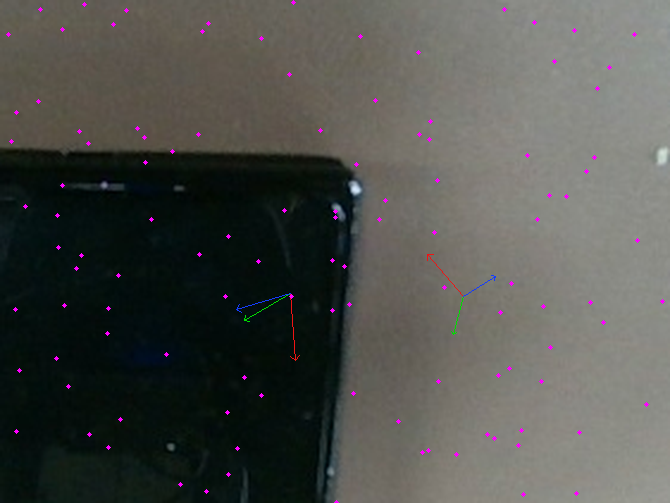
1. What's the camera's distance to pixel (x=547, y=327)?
roughly 145 millimetres
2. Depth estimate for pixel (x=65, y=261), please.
roughly 119 millimetres
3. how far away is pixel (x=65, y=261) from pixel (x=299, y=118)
roughly 37 millimetres
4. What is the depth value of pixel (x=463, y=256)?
roughly 138 millimetres
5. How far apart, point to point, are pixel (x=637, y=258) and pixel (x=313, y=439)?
roughly 54 millimetres
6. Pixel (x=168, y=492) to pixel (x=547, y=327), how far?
roughly 61 millimetres
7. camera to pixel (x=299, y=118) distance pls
roughly 128 millimetres
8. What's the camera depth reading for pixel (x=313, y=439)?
roughly 131 millimetres
